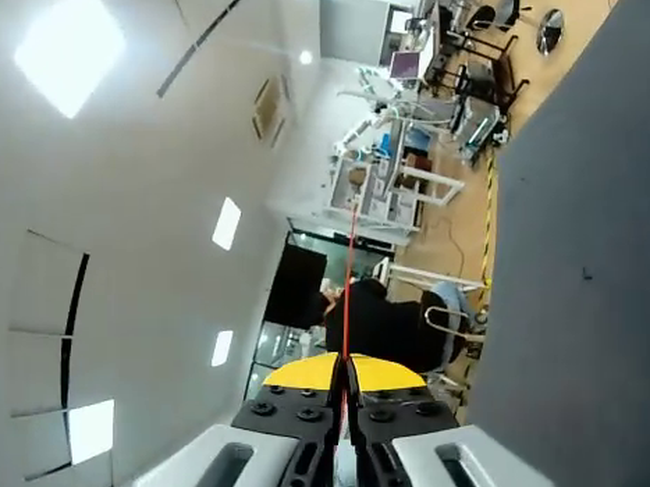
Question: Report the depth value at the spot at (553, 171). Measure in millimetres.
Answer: 270 mm

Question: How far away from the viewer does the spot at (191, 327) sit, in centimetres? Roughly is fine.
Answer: 331 cm

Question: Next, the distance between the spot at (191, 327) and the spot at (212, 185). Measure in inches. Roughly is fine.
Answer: 69 in

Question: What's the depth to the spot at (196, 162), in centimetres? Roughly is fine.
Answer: 261 cm

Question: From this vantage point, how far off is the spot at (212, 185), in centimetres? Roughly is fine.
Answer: 306 cm

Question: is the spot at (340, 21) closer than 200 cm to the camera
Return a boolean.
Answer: False

